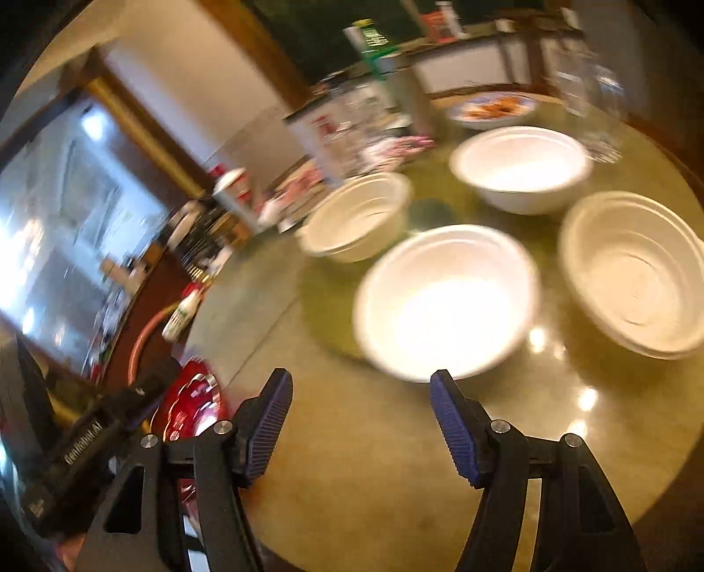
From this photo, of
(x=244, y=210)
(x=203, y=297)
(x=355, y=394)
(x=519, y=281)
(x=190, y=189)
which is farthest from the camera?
(x=190, y=189)

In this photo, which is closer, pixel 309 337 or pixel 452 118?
pixel 309 337

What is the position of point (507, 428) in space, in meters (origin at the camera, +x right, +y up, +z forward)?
(0.047, -0.040, 0.070)

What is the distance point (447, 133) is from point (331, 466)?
1.868 feet

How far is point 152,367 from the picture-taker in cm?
13.6

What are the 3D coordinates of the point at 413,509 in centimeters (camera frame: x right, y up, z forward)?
(4.4, -16.8, 17.0)

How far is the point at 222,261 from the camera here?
26.47 inches

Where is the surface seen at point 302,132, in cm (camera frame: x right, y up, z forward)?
(-8.9, 26.8, 35.8)

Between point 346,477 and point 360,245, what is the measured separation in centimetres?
23.3

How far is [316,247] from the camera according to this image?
0.306 metres

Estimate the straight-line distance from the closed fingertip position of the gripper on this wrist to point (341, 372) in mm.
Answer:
162

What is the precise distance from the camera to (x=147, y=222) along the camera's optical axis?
3.680 ft

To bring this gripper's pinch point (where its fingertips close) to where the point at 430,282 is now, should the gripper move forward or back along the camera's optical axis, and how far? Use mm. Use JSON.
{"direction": "forward", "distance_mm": 92}

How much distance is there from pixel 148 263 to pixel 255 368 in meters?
1.269

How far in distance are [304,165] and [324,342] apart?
72.1 centimetres

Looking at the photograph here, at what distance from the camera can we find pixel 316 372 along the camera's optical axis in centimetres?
30.3

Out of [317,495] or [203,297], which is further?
[203,297]

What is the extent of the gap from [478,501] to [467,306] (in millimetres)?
158

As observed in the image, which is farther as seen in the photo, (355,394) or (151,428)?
(151,428)

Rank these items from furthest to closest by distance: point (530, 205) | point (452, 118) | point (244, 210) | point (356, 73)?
point (356, 73) > point (244, 210) > point (452, 118) > point (530, 205)

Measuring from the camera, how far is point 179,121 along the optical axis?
1.314 meters

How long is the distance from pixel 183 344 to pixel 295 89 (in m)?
1.549

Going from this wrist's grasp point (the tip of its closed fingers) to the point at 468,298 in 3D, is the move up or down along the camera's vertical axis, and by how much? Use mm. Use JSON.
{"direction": "up", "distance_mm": 40}

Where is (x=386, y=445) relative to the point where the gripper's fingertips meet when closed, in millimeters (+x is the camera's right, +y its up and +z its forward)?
(23, -90, 87)

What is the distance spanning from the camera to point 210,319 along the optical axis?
509 millimetres

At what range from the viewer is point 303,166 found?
2.641 feet

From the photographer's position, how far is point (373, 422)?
0.235 metres
